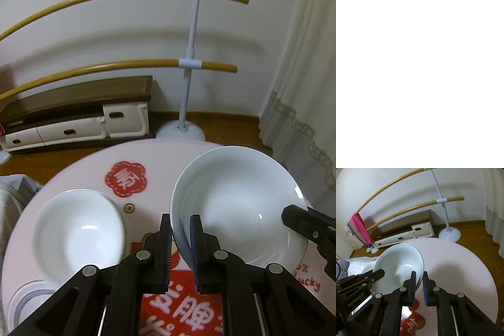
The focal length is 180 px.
the round pale pink counter @ x=87, y=175 distance from lens - 332 mm.
camera depth of the wide white ceramic bowl @ x=237, y=204 - 171 mm.
the wide white ceramic bowl @ x=237, y=204 ↔ the round pale pink counter @ x=87, y=175 distance - 279 mm.
the spot at x=124, y=245 camera range - 197 mm.
the spot at x=78, y=136 depth - 1241 mm.
depth reading for the spot at x=74, y=161 - 1295 mm.
lens-to-spot at x=157, y=201 distance - 302 mm.
estimated depth of the spot at x=142, y=159 - 357 mm.
